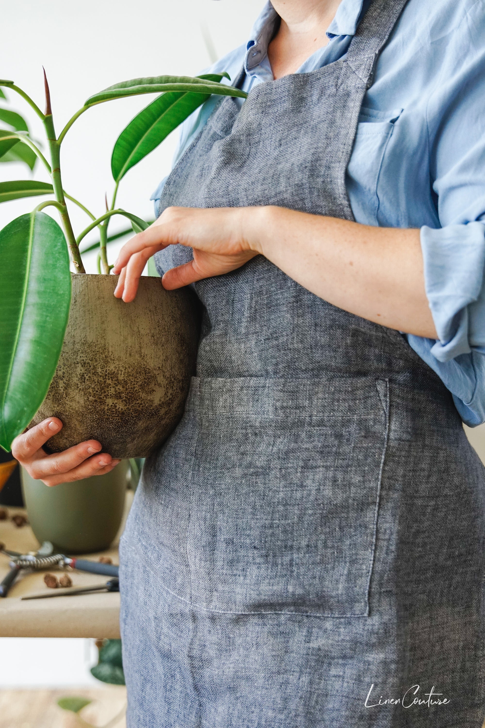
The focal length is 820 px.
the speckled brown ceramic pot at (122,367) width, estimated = 17.3 centimeters.
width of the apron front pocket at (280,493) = 21.4 centimeters.
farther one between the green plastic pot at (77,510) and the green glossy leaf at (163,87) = The green plastic pot.
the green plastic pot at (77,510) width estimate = 14.8 centimeters.
